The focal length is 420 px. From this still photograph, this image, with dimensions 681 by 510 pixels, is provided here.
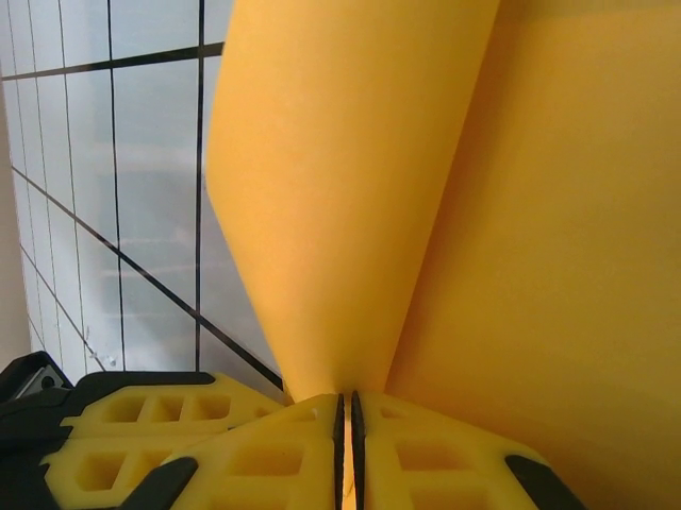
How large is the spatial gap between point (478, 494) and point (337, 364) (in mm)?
46

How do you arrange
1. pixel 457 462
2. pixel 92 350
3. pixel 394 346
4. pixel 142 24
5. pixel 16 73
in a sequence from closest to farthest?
pixel 457 462 → pixel 394 346 → pixel 142 24 → pixel 92 350 → pixel 16 73

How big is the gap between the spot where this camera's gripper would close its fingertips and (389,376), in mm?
12

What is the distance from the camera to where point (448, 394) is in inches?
3.42

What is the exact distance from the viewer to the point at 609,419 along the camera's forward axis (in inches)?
2.58

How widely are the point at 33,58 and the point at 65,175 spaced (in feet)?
0.40

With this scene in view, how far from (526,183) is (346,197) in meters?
0.03

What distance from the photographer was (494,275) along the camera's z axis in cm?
7.5

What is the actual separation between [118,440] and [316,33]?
0.11 meters

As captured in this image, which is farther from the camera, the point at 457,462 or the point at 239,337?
the point at 239,337

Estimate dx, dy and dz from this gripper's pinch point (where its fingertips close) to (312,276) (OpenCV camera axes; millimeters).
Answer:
(-8, -30, 4)

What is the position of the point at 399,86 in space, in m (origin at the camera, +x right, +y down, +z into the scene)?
(0.010, -0.031, 0.074)

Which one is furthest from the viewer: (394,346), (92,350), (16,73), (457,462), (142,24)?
(16,73)

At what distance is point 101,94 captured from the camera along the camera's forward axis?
0.749 feet

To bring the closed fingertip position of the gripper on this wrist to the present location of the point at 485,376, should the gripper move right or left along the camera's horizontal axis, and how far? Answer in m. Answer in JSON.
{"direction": "right", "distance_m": 0.026}

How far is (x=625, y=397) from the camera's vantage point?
0.06 metres

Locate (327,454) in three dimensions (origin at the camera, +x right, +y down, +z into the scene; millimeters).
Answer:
(-2, 30, 65)

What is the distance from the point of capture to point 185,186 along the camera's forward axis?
0.17 m

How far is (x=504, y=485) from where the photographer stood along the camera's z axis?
0.183 feet

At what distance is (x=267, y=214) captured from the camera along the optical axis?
0.10 metres

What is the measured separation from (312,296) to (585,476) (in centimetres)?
6.2

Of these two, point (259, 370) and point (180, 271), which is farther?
point (180, 271)

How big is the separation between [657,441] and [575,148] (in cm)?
4.5

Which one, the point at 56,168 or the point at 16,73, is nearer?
the point at 56,168

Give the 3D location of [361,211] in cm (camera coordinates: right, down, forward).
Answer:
(0.4, -1.0, 8.4)

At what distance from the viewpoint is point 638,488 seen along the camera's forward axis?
2.52 inches

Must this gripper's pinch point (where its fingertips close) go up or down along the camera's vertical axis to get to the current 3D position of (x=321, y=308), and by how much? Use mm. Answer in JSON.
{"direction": "up", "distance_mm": 23}
